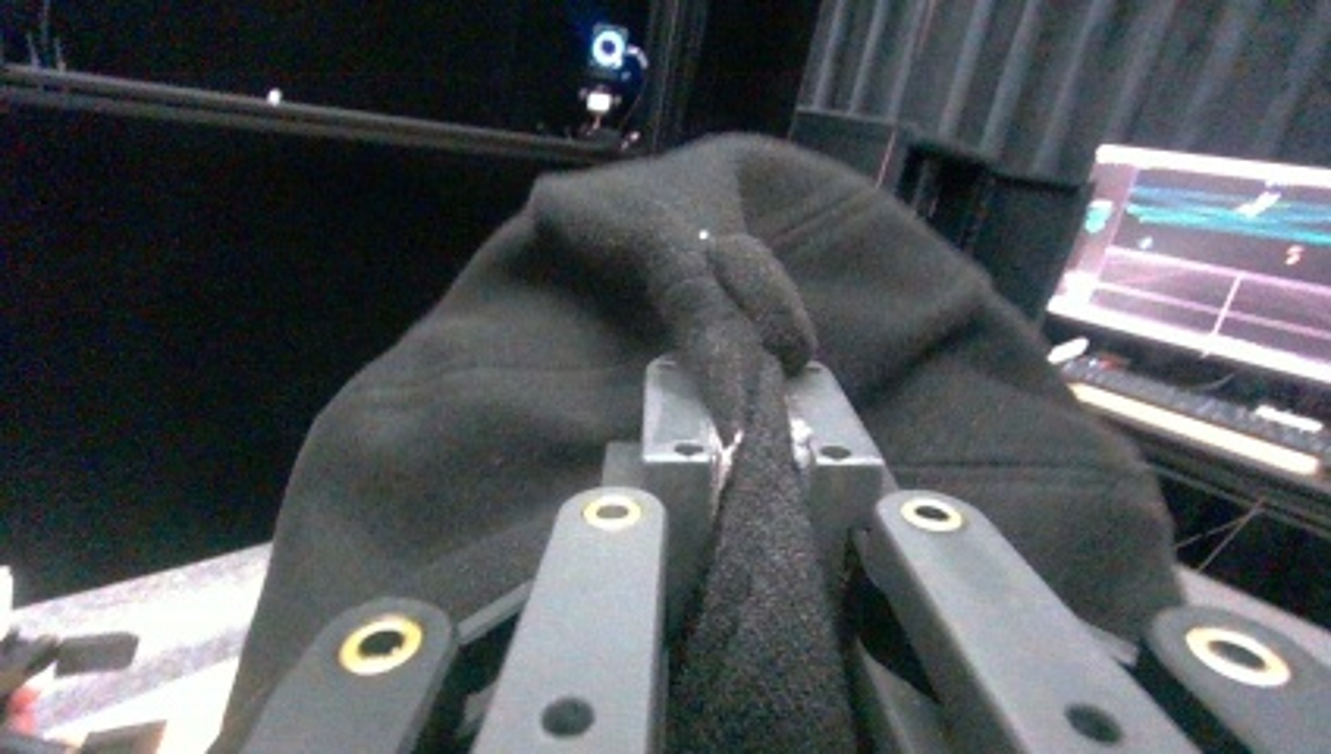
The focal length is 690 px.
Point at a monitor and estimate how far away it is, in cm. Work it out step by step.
Location: (1200, 262)
Edge pixels: (1188, 347), (1230, 160)
Apparent size = √((1230 − 1188)² + (347 − 160)²) = 192 px
Actual size ≈ 39.2 cm
Distance = focal length × actual size ÷ apparent size = 690 × 39.2 ÷ 192 = 140.9 cm
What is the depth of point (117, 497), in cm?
113.0
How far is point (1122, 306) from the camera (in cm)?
154.0
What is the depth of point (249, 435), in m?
1.221
